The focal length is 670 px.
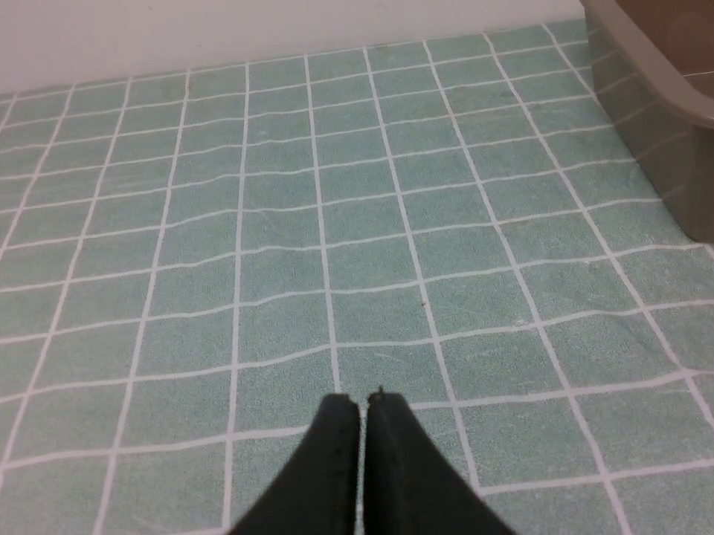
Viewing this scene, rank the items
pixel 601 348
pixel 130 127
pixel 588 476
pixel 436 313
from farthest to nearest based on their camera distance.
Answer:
pixel 130 127 > pixel 436 313 > pixel 601 348 > pixel 588 476

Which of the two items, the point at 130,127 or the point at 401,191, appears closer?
the point at 401,191

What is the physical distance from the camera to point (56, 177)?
452 mm

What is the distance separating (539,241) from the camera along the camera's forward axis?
35.3 cm

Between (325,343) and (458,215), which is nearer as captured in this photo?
(325,343)

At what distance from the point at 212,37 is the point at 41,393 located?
34.2 centimetres

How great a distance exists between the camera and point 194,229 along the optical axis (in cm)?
39.1

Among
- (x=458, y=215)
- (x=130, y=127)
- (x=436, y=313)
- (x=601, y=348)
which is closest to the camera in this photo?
(x=601, y=348)

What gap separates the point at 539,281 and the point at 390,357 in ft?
0.283

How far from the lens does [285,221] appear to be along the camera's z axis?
0.390 metres

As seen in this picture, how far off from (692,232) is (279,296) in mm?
209

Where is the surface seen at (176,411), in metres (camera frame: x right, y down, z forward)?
(-0.079, 0.063, 0.294)

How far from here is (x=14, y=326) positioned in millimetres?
346

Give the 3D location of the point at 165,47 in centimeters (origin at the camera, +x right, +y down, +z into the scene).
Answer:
(-15.6, -18.0, 54.9)

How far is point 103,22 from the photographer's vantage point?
533 millimetres

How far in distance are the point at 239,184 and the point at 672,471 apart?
11.26 inches

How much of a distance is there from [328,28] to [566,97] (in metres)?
0.204

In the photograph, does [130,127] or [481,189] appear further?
[130,127]

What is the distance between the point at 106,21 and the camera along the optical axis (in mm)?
533

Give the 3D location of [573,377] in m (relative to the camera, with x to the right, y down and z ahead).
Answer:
(0.092, 0.047, 0.287)

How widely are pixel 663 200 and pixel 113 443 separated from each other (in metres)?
0.299

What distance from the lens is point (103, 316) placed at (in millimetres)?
344

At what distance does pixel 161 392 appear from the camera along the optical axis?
0.303 metres
